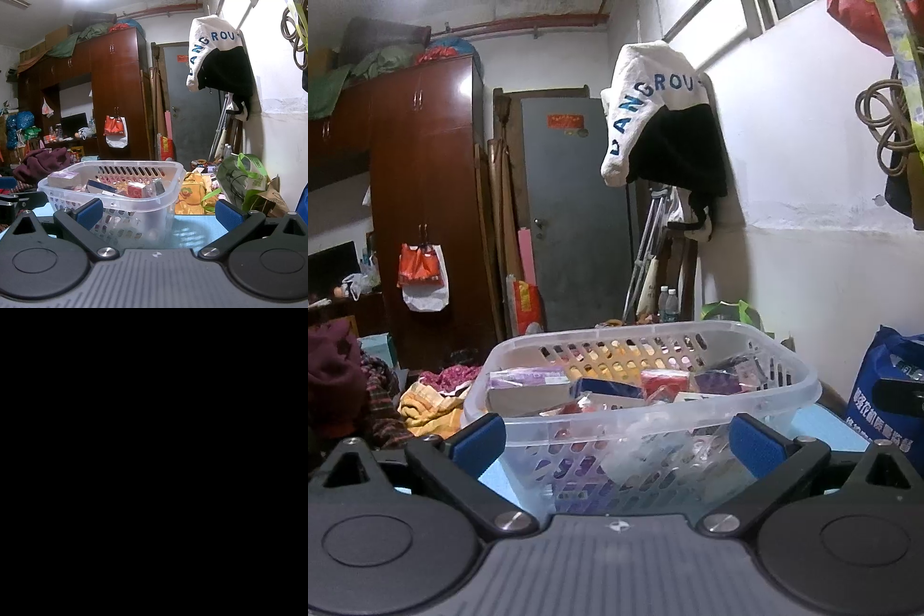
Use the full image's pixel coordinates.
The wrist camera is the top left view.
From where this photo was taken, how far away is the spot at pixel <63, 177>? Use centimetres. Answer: 33.2cm or so.
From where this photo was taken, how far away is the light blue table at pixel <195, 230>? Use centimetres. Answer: 33.8cm or so.
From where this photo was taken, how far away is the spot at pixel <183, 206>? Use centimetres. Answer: 84.7cm or so.
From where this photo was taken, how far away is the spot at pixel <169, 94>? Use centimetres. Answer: 258.0cm or so.
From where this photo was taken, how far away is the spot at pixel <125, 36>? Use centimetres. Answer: 216.4cm or so.
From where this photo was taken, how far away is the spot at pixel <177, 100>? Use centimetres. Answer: 257.9cm or so.
